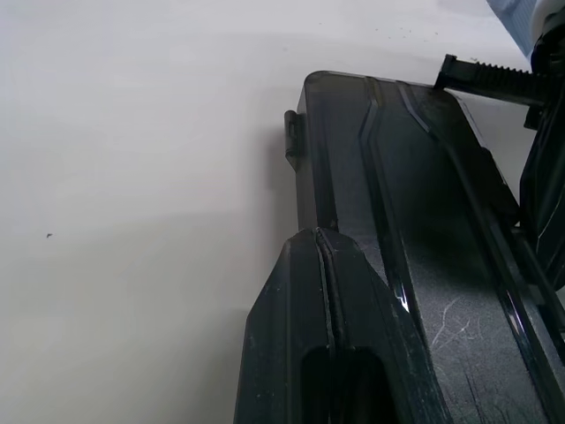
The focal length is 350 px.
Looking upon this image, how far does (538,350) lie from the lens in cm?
8.8

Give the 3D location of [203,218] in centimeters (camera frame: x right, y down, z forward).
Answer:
(-2.9, 0.2, 12.6)

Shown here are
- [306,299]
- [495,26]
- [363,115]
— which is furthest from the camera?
[495,26]

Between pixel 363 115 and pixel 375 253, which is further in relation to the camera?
pixel 363 115

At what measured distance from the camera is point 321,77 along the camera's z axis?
0.15m

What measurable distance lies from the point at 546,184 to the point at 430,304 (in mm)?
68

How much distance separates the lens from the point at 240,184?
0.14 metres

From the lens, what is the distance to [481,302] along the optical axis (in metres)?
0.10

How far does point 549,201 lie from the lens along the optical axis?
0.386 ft

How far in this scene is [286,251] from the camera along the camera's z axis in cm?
7.5

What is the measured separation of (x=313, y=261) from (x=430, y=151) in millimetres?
89

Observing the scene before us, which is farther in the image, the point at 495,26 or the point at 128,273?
the point at 495,26

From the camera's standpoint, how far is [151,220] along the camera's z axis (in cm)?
12.3

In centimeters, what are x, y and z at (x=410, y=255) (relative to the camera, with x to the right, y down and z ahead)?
(3.6, 1.2, 10.0)

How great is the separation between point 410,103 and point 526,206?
0.206 feet

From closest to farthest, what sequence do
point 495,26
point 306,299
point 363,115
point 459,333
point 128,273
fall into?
point 306,299
point 459,333
point 128,273
point 363,115
point 495,26

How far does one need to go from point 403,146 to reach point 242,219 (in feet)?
0.22

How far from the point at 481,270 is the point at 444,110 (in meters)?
0.08

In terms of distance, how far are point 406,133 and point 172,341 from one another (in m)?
0.11

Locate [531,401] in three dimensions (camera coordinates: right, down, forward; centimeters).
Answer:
(5.7, 4.3, 7.9)

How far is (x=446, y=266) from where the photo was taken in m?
0.10

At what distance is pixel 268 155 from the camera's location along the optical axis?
0.495 ft
